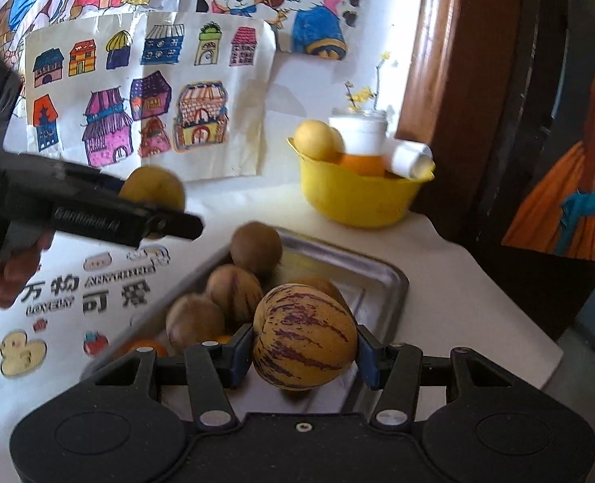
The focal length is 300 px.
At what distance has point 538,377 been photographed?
217mm

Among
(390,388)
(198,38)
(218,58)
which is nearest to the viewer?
(390,388)

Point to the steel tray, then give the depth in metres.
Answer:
(385, 280), 0.322 metres

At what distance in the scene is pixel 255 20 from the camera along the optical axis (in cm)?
33.7

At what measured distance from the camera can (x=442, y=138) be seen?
0.44 meters

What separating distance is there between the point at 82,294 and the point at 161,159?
8.83 inches

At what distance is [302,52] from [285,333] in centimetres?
44.2

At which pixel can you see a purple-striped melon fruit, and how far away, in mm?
(305, 336), 109 mm

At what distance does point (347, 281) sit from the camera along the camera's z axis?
0.32m

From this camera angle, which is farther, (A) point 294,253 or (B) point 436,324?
(A) point 294,253

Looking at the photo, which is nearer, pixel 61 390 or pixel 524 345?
pixel 61 390

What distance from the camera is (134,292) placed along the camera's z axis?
0.899 ft

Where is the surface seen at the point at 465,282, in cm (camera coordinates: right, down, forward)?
(21.7, 5.0, 34.3)

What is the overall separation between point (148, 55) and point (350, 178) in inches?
12.37

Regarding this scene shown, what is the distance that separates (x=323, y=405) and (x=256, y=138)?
39.1cm

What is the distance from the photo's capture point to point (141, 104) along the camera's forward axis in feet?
1.11

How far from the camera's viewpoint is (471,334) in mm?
269

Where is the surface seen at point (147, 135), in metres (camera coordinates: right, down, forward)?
(-0.210, -0.152, 0.367)

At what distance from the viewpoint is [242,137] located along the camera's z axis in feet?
1.45
